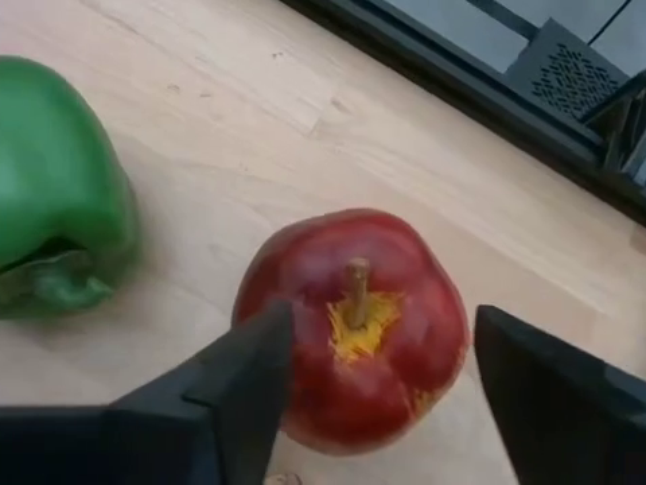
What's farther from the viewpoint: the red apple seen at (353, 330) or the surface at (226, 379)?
the red apple seen at (353, 330)
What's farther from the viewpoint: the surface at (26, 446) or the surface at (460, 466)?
the surface at (460, 466)
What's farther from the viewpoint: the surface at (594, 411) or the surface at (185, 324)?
the surface at (185, 324)
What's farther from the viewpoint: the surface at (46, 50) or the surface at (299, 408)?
the surface at (46, 50)
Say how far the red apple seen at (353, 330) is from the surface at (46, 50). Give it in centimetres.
about 20.6 cm
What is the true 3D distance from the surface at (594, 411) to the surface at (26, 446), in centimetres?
about 6.8 cm
